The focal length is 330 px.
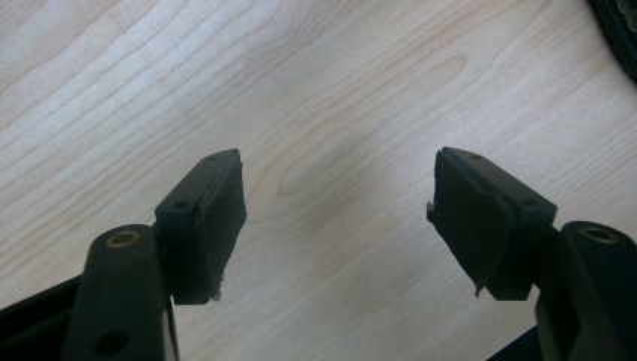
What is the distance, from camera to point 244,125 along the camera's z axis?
5.92 inches

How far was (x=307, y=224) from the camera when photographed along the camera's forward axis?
6.10 inches

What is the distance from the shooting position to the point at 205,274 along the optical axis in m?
0.08

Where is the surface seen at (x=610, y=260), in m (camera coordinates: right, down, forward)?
(0.056, 0.015, 0.062)

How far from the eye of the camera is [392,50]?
14.7 cm

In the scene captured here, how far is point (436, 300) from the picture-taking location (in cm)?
15.9

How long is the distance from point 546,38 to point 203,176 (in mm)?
160

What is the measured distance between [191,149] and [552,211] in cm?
13.8

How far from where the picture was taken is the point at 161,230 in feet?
0.24

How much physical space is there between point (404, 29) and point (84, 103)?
15.0 cm

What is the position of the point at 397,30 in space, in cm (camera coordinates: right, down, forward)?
(3.5, -6.8, 14.6)

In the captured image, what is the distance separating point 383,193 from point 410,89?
0.162 ft

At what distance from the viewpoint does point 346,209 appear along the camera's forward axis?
0.15 metres

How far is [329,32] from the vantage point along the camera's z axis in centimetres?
14.6

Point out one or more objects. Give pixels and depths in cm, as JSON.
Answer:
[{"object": "sandal", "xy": [619, 29], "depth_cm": 14.2}]
